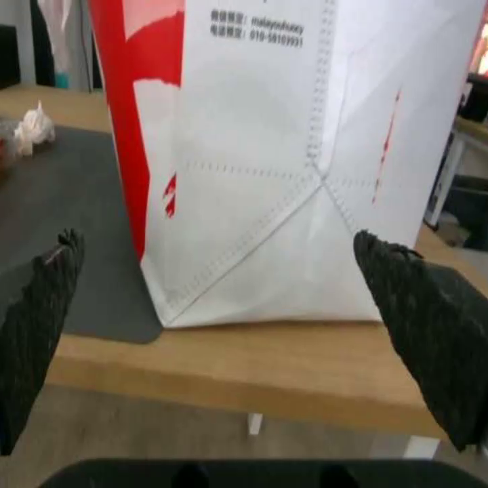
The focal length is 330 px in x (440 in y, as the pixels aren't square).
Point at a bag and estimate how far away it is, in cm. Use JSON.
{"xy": [276, 169], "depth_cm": 21.9}
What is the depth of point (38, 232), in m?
0.329
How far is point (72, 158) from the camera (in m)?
0.476
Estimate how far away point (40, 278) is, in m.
0.096
